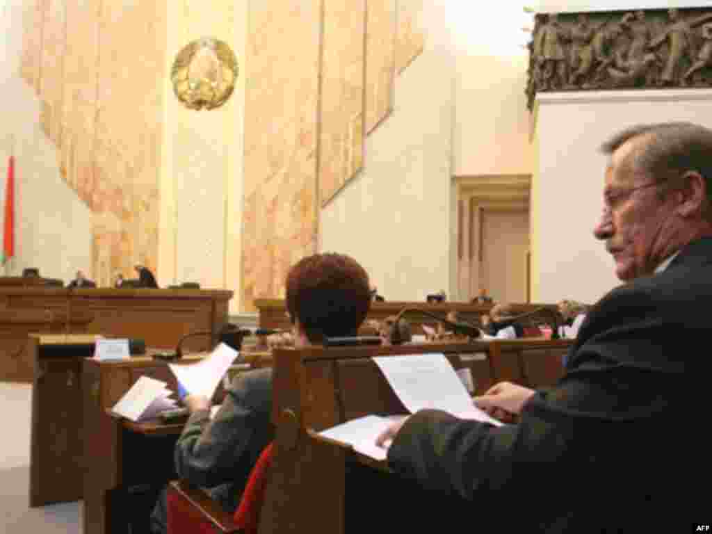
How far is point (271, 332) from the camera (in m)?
2.896
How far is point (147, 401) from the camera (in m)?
2.623
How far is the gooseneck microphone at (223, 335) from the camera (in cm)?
292.0
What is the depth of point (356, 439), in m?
1.484
